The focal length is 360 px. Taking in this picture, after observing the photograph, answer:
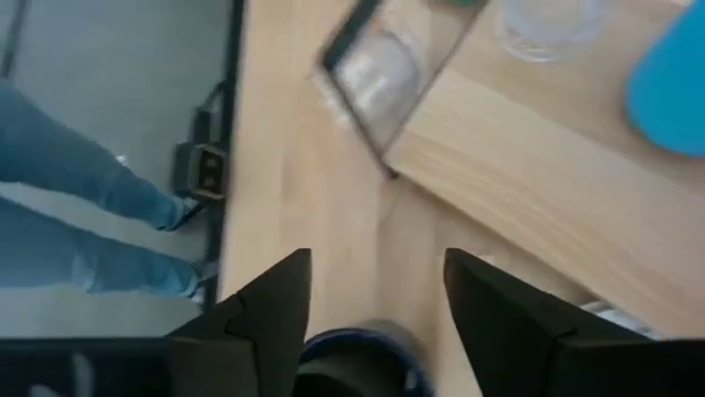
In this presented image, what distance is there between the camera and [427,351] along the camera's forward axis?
28.2cm

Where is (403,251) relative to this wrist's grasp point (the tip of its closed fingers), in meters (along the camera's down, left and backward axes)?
(0.024, -0.034, -0.191)

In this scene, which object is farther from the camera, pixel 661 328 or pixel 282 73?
pixel 282 73

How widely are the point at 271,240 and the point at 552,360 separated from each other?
29.1cm

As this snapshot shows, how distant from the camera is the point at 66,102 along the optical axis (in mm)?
1613

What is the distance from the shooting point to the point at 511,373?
0.074 metres

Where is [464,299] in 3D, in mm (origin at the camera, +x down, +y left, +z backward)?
(26, -30, -94)

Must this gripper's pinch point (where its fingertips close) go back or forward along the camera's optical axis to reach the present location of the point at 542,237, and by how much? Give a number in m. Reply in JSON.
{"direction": "forward", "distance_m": 0.127}

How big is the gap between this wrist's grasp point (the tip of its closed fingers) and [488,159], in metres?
0.175

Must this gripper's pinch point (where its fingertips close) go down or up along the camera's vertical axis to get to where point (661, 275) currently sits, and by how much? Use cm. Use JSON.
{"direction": "down", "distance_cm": 2.7}

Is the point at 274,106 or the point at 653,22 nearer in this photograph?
the point at 653,22

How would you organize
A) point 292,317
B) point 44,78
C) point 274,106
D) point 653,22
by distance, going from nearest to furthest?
point 292,317, point 653,22, point 274,106, point 44,78

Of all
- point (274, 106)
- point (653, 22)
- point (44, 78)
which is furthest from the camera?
point (44, 78)

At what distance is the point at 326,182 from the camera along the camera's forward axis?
328 mm

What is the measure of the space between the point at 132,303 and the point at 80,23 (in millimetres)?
1354

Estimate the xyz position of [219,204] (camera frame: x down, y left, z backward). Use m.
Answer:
(0.004, 0.126, -0.344)

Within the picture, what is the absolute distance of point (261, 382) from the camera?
0.202 feet

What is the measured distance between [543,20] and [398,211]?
0.179m

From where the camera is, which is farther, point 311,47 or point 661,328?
point 311,47

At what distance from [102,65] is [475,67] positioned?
6.128 ft

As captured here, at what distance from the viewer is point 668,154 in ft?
0.741

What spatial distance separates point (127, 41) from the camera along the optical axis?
1587mm

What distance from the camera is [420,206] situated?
0.995 ft

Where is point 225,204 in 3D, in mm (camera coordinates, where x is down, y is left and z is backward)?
(4, 122, -348)

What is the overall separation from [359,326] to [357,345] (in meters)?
0.089

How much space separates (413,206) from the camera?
0.305 metres

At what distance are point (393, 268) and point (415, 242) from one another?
2.9 cm
